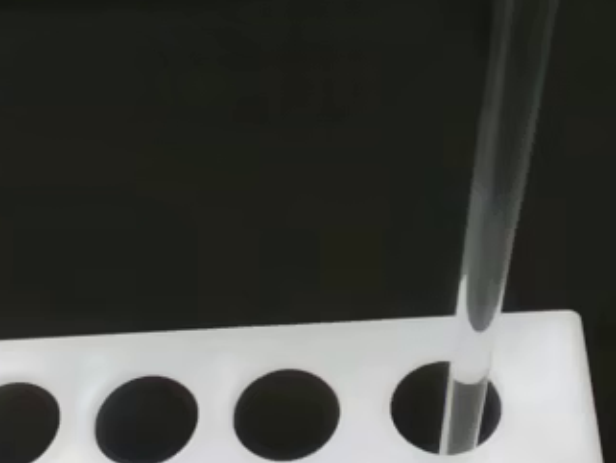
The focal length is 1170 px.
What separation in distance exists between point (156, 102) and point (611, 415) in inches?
7.29

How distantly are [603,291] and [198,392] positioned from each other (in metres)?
0.157

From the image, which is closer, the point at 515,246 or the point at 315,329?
the point at 315,329

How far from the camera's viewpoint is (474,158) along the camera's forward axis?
38.1cm

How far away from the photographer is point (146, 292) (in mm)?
360

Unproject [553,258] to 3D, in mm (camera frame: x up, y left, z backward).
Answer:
(-8, -74, -356)

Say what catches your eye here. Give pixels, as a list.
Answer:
- glass rod (507, 170)

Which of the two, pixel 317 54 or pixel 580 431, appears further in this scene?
pixel 317 54

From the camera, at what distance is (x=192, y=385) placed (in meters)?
0.237

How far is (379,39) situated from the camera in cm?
41.6

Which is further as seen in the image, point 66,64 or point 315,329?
point 66,64

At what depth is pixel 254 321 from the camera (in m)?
0.351

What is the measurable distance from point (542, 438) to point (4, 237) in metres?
0.213

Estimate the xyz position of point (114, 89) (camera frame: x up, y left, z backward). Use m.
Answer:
(0.049, 0.068, -0.412)

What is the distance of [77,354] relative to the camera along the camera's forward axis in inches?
9.59

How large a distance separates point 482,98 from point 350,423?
192 mm

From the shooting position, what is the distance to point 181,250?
36.9cm

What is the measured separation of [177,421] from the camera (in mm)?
337
